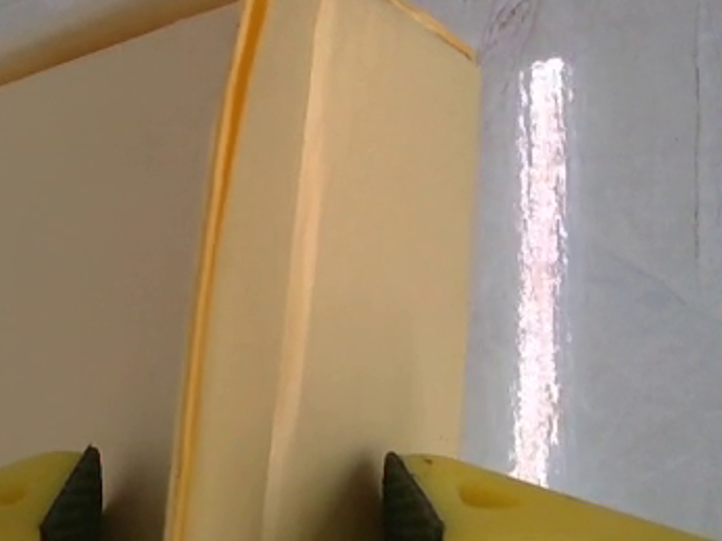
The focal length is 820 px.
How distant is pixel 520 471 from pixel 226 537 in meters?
0.136

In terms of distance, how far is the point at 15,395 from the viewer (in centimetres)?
10.9

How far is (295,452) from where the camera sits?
0.273 feet

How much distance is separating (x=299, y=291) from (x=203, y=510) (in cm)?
2.3

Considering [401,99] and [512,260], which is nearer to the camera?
[401,99]

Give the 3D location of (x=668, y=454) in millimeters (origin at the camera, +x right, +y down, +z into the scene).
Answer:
(71, 42, 209)

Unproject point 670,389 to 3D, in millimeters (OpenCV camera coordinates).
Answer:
(73, 28, 211)

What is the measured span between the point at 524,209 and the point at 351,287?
0.404ft

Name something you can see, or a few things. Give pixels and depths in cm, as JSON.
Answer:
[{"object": "paper box", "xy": [40, 272], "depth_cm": 10.9}]

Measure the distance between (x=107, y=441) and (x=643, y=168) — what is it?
16.3 centimetres

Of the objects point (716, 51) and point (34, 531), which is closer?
point (34, 531)

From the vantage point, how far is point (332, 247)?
87 mm

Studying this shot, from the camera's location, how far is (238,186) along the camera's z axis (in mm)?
74

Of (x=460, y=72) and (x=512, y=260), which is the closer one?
(x=460, y=72)

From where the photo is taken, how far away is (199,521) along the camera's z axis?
2.85 inches

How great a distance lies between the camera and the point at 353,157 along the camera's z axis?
90mm

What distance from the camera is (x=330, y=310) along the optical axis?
0.088 metres

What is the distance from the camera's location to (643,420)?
0.208 metres
